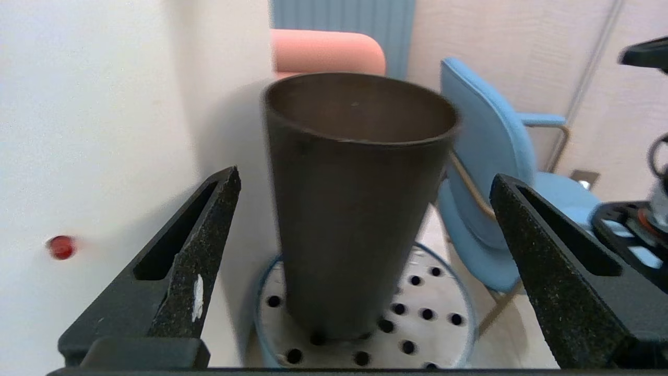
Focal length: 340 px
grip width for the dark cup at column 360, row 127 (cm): 6.8
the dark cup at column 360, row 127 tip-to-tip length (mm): 126
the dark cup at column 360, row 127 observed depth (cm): 17.5
